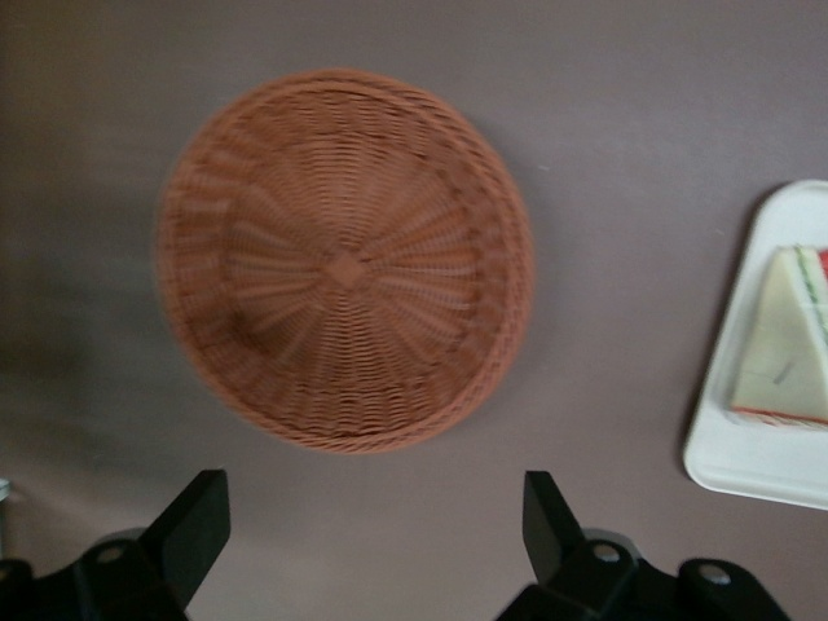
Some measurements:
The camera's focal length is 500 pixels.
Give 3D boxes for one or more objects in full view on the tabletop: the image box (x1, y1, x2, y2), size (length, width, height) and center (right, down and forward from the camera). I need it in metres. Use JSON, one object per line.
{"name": "brown wicker basket", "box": [158, 70, 533, 453], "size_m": [0.284, 0.283, 0.060], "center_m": [-0.055, -0.031, 0.409]}

